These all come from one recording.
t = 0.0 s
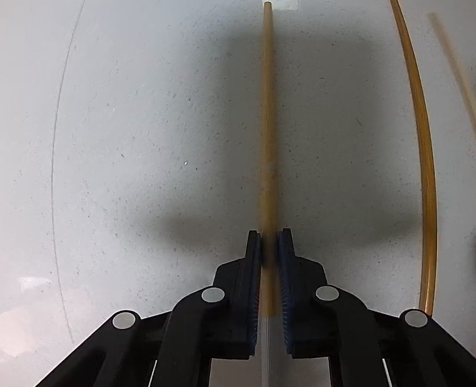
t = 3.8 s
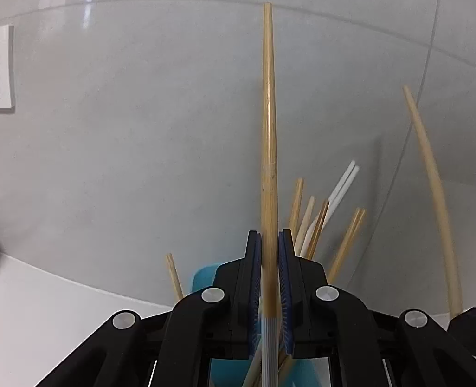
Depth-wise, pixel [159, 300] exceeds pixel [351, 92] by 13.6 cm.
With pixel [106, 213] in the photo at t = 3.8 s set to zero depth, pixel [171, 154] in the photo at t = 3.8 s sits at -3.8 cm.
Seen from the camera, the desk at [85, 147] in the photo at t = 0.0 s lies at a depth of 14.2 cm.
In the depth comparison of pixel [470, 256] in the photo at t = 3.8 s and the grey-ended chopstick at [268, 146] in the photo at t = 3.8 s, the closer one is the grey-ended chopstick at [268, 146] in the photo at t = 3.8 s.
